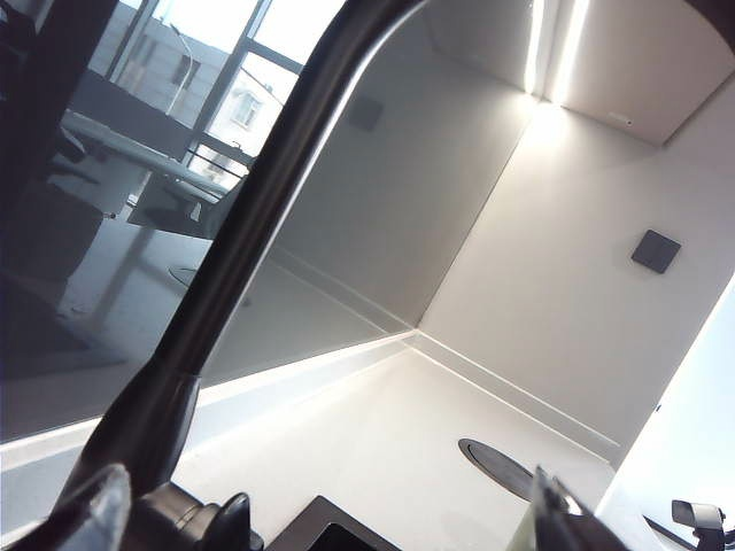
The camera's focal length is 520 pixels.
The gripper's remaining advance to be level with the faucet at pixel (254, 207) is 14.6 cm.
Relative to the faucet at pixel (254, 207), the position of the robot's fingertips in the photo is lower.
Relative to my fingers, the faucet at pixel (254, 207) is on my left.
